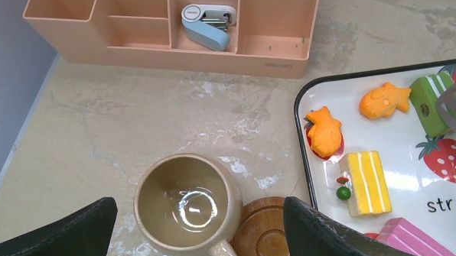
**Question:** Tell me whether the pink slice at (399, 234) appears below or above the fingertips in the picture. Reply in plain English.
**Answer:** In the picture, the pink slice at (399, 234) is below the fingertips.

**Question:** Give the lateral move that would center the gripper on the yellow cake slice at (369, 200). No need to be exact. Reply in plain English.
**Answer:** I'd say 16 cm to the right.

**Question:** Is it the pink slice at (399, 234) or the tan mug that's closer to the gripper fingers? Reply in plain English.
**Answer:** It would be the tan mug.

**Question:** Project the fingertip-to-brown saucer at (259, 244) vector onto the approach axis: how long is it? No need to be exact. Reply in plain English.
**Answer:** 6 cm more.

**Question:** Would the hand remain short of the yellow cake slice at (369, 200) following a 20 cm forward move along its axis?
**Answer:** no

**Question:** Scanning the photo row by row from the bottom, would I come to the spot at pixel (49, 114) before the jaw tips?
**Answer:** No.

